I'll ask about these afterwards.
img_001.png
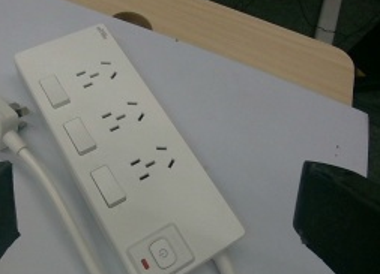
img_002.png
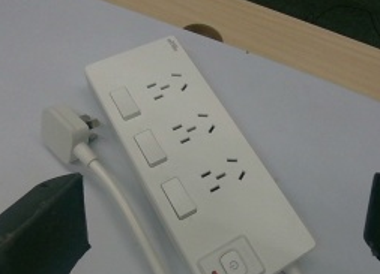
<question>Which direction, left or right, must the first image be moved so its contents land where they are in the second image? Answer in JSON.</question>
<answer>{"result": "right"}</answer>
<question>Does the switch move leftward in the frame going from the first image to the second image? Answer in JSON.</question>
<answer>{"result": "no"}</answer>
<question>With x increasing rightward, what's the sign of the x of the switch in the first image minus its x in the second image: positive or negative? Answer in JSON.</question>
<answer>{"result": "negative"}</answer>
